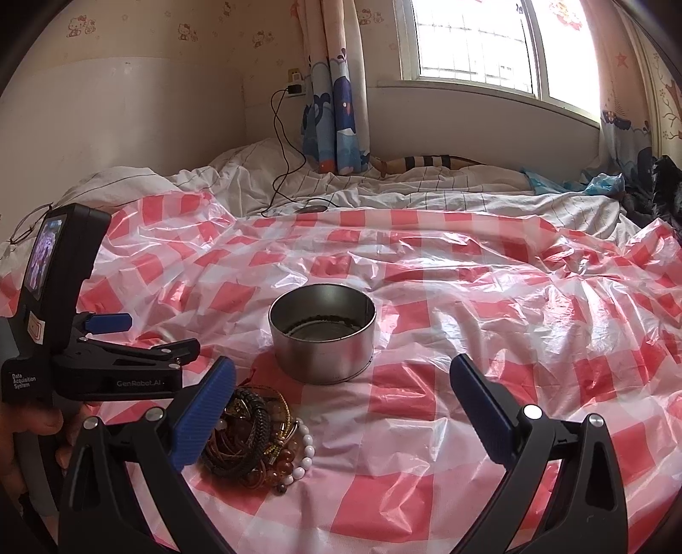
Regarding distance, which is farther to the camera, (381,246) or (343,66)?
(343,66)

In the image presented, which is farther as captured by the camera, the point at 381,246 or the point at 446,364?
the point at 381,246

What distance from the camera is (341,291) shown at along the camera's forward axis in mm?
281

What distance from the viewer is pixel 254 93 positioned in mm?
964

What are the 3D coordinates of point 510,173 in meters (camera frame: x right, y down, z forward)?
(0.641, -0.430, 0.778)

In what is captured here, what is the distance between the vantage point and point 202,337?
28.6 centimetres

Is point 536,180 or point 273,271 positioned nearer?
point 273,271

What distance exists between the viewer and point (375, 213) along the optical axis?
55.1 cm

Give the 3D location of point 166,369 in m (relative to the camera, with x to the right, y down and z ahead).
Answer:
(-0.097, 0.046, 0.116)

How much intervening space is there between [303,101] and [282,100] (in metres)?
0.10

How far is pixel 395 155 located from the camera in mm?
967

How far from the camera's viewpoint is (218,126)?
88.4 cm

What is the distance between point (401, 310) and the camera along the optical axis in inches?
12.23

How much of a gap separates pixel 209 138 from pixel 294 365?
106.3cm

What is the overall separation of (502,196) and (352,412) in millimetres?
694

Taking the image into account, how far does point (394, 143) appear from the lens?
0.95 metres

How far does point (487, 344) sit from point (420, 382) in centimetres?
7.5

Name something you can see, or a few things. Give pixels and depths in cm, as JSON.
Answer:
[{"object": "checked sheet", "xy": [490, 299], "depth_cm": 29.0}, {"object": "tin", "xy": [323, 331], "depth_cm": 28.0}]
